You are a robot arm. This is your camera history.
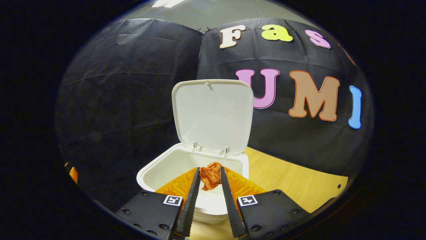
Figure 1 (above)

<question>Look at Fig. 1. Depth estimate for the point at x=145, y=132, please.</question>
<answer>86.9 centimeters</answer>
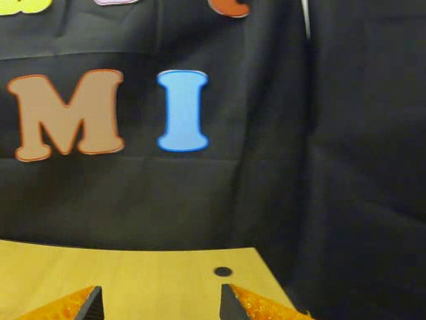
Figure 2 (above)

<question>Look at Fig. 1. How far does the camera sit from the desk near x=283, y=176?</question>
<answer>43.6 centimeters</answer>
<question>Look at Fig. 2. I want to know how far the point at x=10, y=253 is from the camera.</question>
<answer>65.4 centimeters</answer>
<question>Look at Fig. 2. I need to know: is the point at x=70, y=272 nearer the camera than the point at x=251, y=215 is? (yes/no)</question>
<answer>yes</answer>
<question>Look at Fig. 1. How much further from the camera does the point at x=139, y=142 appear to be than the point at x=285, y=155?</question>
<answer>22.9 centimeters</answer>
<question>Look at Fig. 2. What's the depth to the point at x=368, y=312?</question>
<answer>67.3 centimeters</answer>
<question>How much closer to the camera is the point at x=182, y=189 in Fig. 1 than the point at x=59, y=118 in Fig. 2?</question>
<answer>68.1 centimeters</answer>
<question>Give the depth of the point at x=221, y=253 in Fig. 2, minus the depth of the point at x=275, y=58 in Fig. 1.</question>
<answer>38.3 centimeters</answer>
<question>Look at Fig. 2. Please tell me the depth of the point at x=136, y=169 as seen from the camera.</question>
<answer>86.0 centimeters</answer>
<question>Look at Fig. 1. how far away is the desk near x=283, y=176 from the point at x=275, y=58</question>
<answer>82.4 centimeters</answer>
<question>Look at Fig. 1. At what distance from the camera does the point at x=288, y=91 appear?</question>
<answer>50.8 centimeters</answer>
